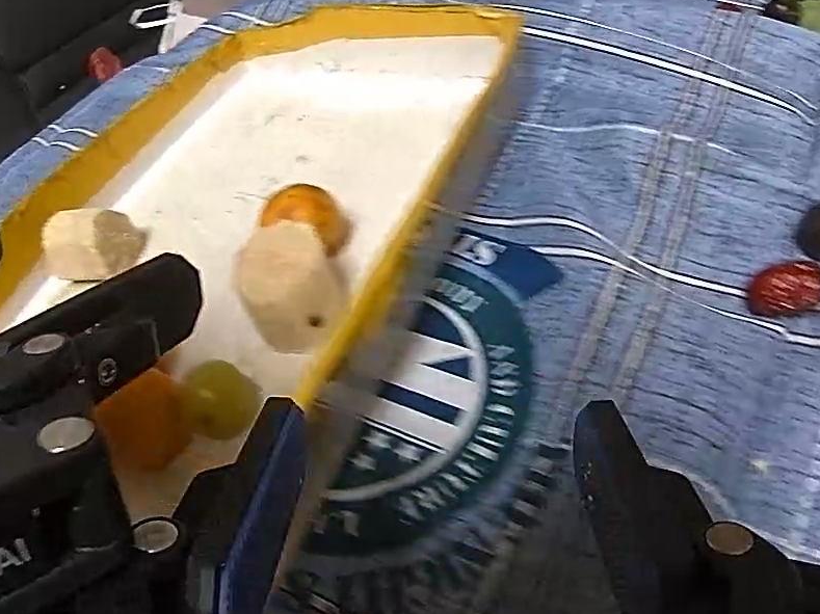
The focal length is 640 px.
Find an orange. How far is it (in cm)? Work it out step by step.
Location: (303, 202)
Edge pixels: (269, 199), (349, 231)
Size in the image = √((349 - 269)² + (231 - 199)²) = 86 px
Actual size ≈ 3.3 cm
Distance = focal length · actual size / size in the image = 640 · 3.3 / 86 = 24.6 cm
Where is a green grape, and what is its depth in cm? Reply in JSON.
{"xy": [217, 399], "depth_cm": 18.7}
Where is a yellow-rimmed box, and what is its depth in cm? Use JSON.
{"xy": [385, 108], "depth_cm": 32.8}
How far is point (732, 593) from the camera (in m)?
0.063
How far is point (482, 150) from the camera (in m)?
0.253
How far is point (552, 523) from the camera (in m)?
0.157
